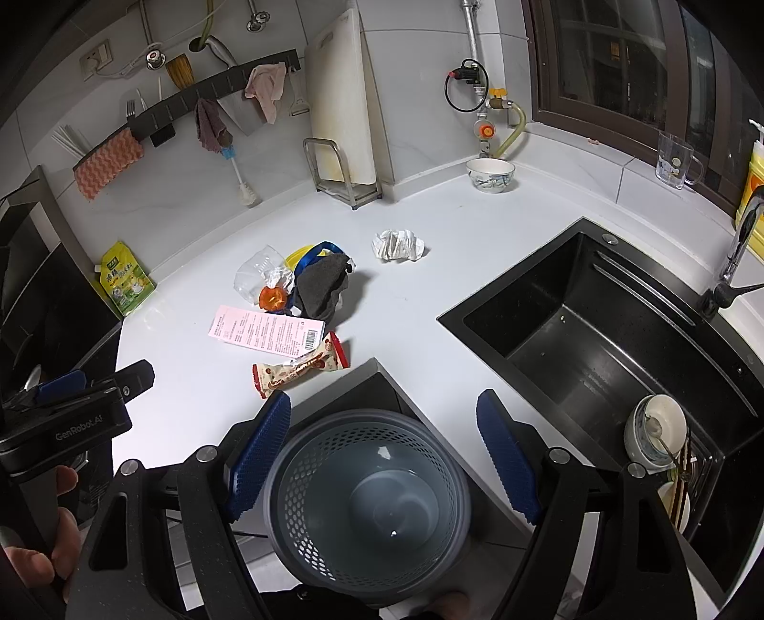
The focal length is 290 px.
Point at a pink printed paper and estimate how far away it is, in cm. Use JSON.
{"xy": [268, 332], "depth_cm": 39.2}
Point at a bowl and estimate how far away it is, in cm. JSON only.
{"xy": [491, 174], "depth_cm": 54.3}
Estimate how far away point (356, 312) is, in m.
0.419
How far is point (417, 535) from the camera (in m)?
0.462
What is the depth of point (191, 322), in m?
0.479
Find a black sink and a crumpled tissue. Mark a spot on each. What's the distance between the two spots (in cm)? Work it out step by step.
Black sink: pixel (597, 334), depth ~ 53.3 cm
Crumpled tissue: pixel (397, 246), depth ~ 46.1 cm
Offset across the image ~ 48.1 cm
Depth offset = 53.3 - 46.1 = 7.2 cm
Total distance = sqrt(offset across the image**2 + depth offset**2) = sqrt(48.1**2 + 7.2**2) = 48.6 cm
